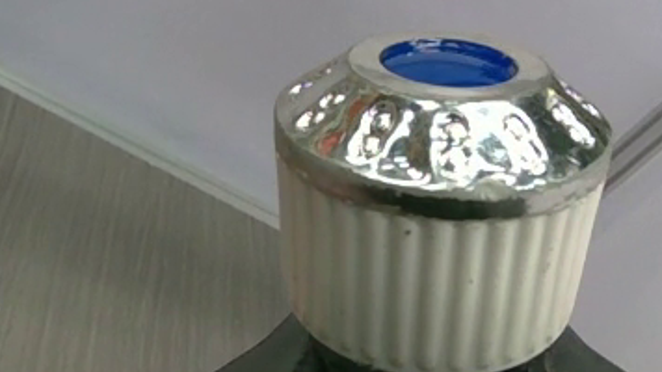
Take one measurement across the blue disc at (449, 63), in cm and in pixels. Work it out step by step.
Actual span ≈ 1.7 cm
Opposite edges: (382, 63), (516, 63)
Apparent span = 516 - 382 = 134 px
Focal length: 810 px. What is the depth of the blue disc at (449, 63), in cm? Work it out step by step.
Depth = focal length · actual span / apparent span = 810 · 1.7 / 134 = 10.3 cm
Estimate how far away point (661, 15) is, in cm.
82.3
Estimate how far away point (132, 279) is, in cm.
60.2
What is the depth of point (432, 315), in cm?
9.0
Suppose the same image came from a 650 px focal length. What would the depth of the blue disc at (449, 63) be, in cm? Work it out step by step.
Depth = focal length · actual span / apparent span = 650 · 1.7 / 134 = 8.2 cm
